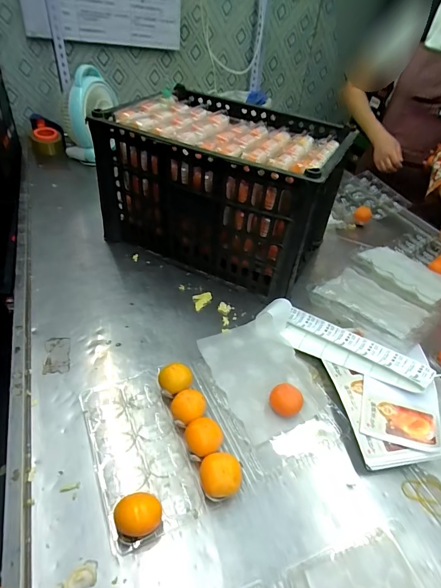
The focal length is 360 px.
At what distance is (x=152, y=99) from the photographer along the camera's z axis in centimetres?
77.7

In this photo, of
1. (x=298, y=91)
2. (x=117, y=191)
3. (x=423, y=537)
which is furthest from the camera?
(x=298, y=91)

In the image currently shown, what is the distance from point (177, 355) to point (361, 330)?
35.8 cm

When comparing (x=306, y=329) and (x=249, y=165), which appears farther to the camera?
(x=306, y=329)

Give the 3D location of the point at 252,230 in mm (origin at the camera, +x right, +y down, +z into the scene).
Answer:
(61, -122, 686)

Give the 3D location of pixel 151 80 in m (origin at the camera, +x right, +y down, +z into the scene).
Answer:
(-0.259, -0.799, 1.330)

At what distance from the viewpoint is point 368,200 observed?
1081mm

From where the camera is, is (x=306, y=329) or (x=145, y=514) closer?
(x=145, y=514)

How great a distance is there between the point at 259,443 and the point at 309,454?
7.2 centimetres

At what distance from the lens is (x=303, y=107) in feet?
5.25

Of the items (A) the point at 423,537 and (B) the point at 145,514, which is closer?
(B) the point at 145,514

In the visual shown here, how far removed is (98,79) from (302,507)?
4.151 ft

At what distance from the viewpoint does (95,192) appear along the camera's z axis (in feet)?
3.54

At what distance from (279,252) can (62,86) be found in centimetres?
108.9

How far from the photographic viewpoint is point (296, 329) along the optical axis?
68.2 centimetres

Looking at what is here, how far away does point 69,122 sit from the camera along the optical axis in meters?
1.17

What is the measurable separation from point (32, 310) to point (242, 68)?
123.3cm

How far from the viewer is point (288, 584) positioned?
38.6 centimetres

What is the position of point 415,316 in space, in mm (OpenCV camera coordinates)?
(385, 45, 703)

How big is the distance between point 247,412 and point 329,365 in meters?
0.17

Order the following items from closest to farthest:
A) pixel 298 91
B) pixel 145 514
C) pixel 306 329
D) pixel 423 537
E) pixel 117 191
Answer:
pixel 145 514
pixel 423 537
pixel 306 329
pixel 117 191
pixel 298 91

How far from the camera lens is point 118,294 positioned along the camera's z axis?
2.414ft

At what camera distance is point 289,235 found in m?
0.65
